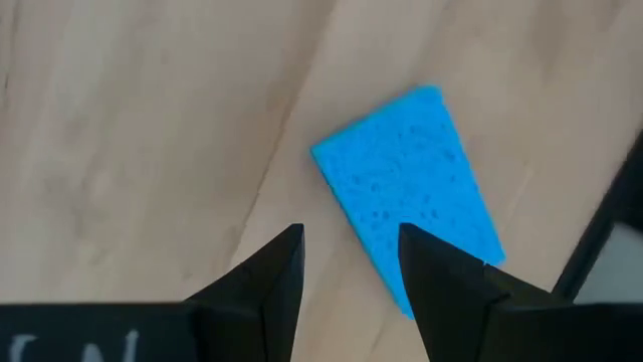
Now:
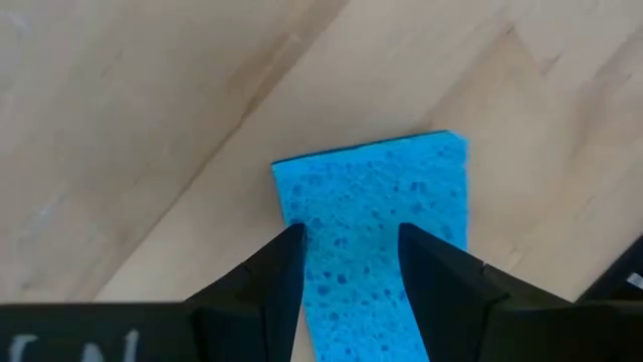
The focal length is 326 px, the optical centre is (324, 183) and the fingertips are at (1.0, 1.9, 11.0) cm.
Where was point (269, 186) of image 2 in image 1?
[314, 164]
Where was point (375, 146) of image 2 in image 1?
[377, 112]
